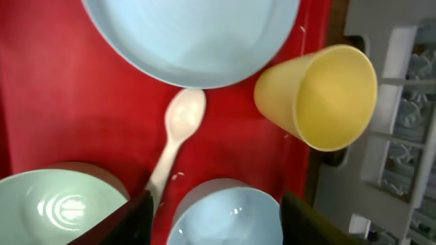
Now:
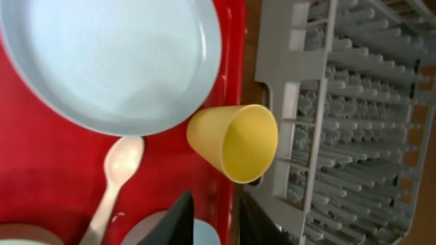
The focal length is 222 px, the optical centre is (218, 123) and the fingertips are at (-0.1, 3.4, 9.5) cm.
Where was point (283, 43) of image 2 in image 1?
out of view
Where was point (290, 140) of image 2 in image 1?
[393, 109]
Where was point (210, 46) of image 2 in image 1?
out of view
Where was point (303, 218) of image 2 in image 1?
[409, 213]
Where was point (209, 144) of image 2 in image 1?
[280, 102]
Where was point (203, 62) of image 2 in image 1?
[278, 7]
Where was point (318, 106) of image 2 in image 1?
out of view
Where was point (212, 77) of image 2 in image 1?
[289, 24]
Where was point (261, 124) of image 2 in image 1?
[352, 72]
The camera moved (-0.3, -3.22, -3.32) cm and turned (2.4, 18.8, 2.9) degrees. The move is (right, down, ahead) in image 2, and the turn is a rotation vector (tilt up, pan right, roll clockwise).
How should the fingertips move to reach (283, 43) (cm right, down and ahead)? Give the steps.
Match in image 1: out of view, so can't triangulate
Depth by eye: about 27.6 cm
Right of the camera = (x - centre x) * depth / focal length = (283 - 218) * 27.6 / 222 = 8.1 cm
Down from the camera = (y - centre y) * depth / focal length = (43 - 123) * 27.6 / 222 = -9.9 cm
From the fingertips = (right, down, depth) - fingertips = (8.1, -9.9, 27.6) - (-0.1, 3.4, 9.5) = (8.2, -13.3, 18.1) cm
Between the fingers? no
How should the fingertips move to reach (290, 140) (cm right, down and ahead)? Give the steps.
Match in image 1: (393, 109)
Lens distortion: small
With the camera's turn undone = (393, 109) rotated by (-2.4, -18.8, -2.9) degrees = (296, 114)
Disparity in y = 114 - 140 = -26 px
Pixels from centre = 114 - 123 = -9 px
Depth = (focal length * move down - pixels from centre * move ahead) / disparity = (222 * (-3.22) - (-9) * (-3.32)) / (-26) = (-714.84 - 29.88) / (-26) = -744.72 / (-26) = 28.6 cm
Right of the camera = (x - centre x) * depth / focal length = (290 - 218) * 28.6 / 222 = 9.3 cm
Down from the camera = (y - centre y) * depth / focal length = (140 - 123) * 28.6 / 222 = 2.2 cm
From the fingertips = (right, down, depth) - fingertips = (9.3, 2.2, 28.6) - (-0.1, 3.4, 9.5) = (9.4, -1.2, 19.1) cm
Between the fingers? no
